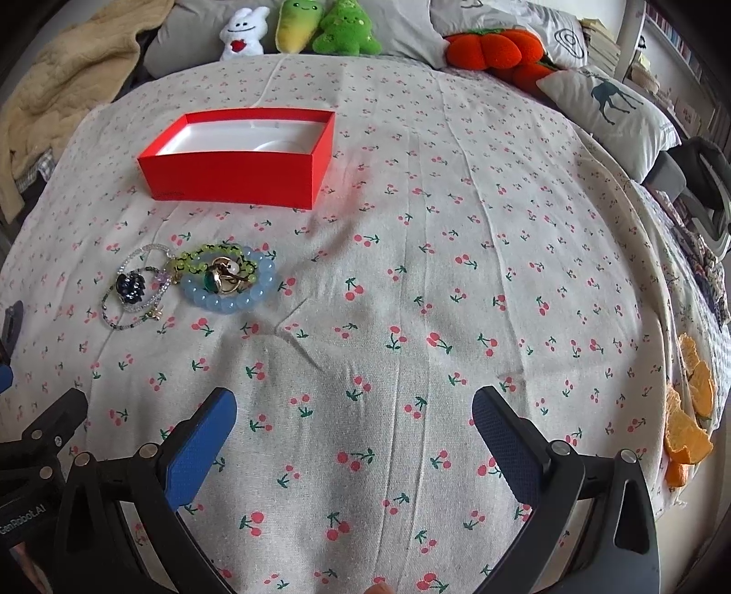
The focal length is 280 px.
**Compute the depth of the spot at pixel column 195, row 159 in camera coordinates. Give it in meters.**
I'd say 0.186 m.

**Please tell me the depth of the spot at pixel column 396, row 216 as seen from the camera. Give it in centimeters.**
It's about 22.5 cm away.

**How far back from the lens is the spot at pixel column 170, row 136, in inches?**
Close to 8.3 in.

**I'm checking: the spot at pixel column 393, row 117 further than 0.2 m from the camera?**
yes

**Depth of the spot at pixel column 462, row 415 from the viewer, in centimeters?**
Close to 14.5 cm.

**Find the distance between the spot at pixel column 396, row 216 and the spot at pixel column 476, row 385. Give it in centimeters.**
Just about 14.8 cm.

